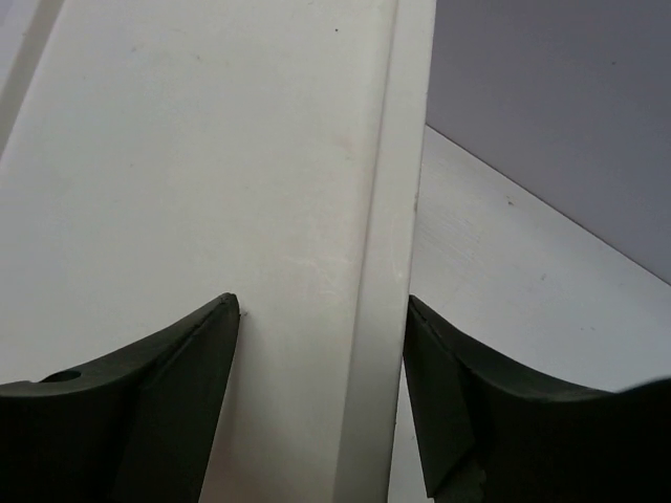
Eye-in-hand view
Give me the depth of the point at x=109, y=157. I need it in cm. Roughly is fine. 19
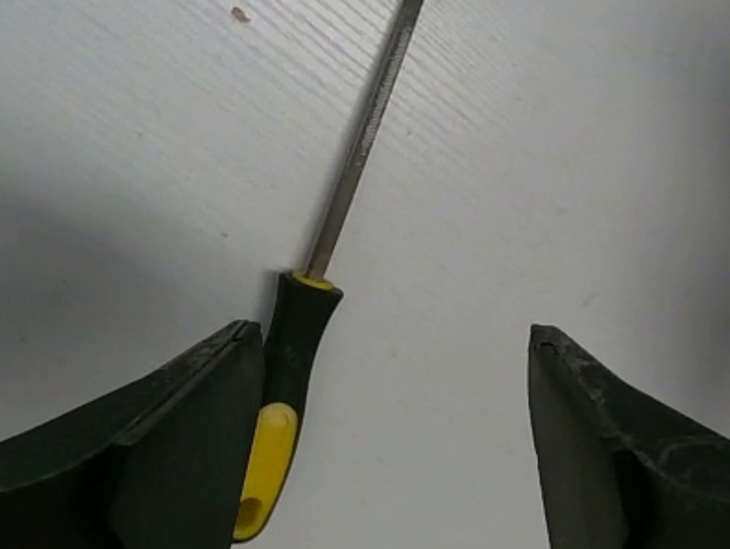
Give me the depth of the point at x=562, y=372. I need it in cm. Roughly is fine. 11
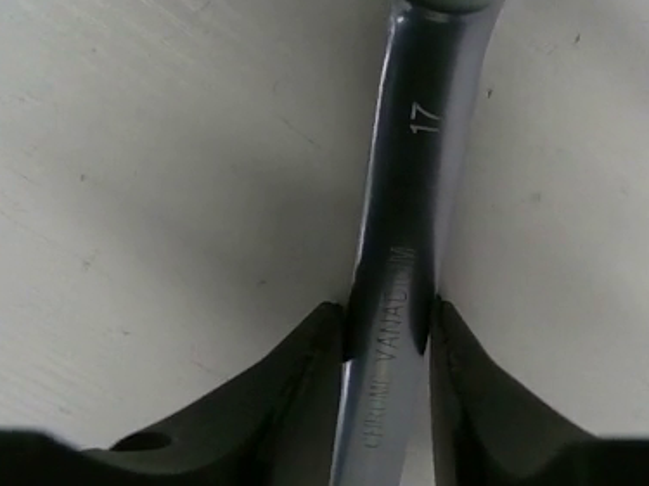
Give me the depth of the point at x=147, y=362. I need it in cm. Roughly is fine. 16
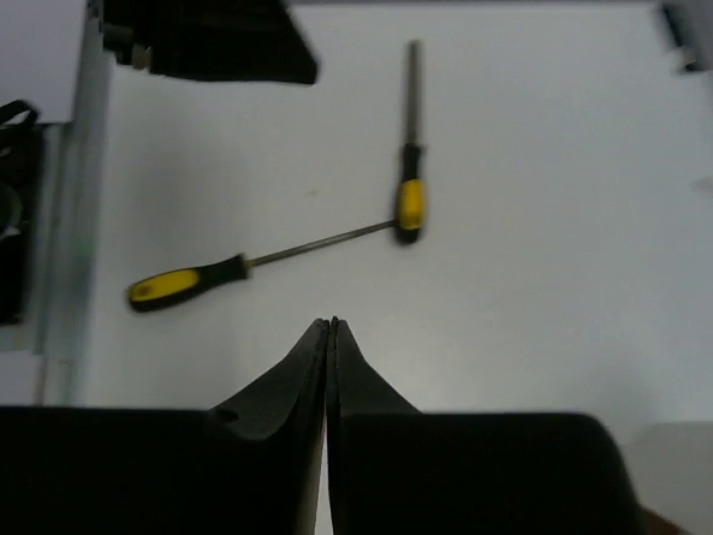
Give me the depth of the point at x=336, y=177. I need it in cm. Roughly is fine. 48
